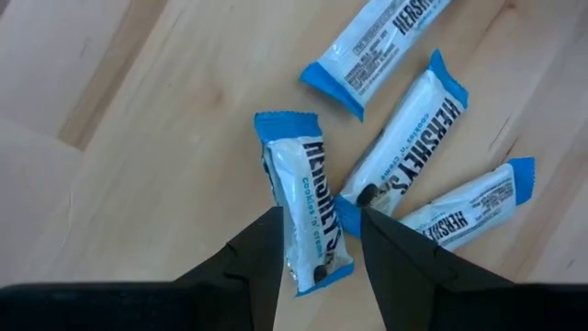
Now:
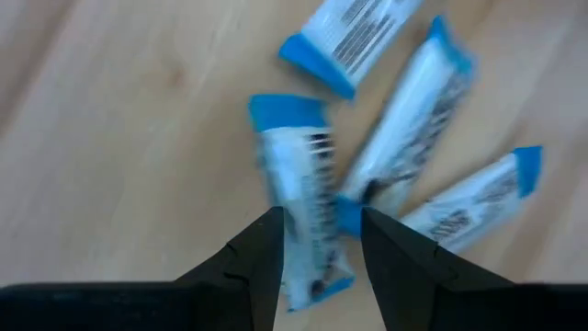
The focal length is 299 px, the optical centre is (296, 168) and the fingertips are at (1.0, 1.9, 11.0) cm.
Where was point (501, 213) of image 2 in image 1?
[497, 216]
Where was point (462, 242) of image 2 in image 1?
[461, 240]
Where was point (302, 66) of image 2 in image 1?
[319, 88]
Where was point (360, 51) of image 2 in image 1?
[368, 76]
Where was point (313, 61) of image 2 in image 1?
[328, 84]
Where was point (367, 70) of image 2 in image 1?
[374, 91]
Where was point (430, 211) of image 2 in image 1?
[430, 212]
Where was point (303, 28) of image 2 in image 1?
[321, 58]
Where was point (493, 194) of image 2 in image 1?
[489, 199]
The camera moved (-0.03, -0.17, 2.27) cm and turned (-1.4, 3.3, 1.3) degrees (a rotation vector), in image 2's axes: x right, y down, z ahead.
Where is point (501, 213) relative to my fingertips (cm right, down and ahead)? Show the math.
Same point in image 1: (497, 216)
Lens distortion: small
Without the rotation = (497, 216) rotated by (1.4, -3.3, -1.3) degrees = (473, 203)
Shift in x = 473 - 501 = -28 px
Pixels from centre = 473 - 296 = 177 px
Depth = (focal length * move right - pixels from centre * move ahead) / shift = (299 * (-0.03) - 177 * 2.27) / (-28) = (-8.97 - 401.79) / (-28) = -410.76 / (-28) = 14.7 cm
Right of the camera = (x - centre x) * depth / focal length = (501 - 296) * 14.7 / 299 = 10.1 cm
Down from the camera = (y - centre y) * depth / focal length = (213 - 168) * 14.7 / 299 = 2.2 cm
Offset = (right, down, depth) - fingertips = (10.1, 2.2, 14.7) - (1.0, 1.9, 11.0) = (9.1, 0.3, 3.7) cm
Between the fingers? no
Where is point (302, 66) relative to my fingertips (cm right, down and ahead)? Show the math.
Same point in image 1: (319, 88)
Lens distortion: small
Without the rotation = (319, 88) rotated by (1.4, -3.3, -1.3) degrees = (300, 80)
Shift in y = 80 - 66 = 14 px
Pixels from centre = 80 - 168 = -88 px
Depth = (focal length * move down - pixels from centre * move ahead) / shift = (299 * (-0.17) - (-88) * 2.27) / 14 = (-50.83 - (-199.76)) / 14 = 148.93 / 14 = 10.6 cm
Right of the camera = (x - centre x) * depth / focal length = (302 - 296) * 10.6 / 299 = 0.2 cm
Down from the camera = (y - centre y) * depth / focal length = (66 - 168) * 10.6 / 299 = -3.6 cm
Offset = (right, down, depth) - fingertips = (0.2, -3.6, 10.6) - (1.0, 1.9, 11.0) = (-0.8, -5.5, -0.4) cm
Between the fingers? no
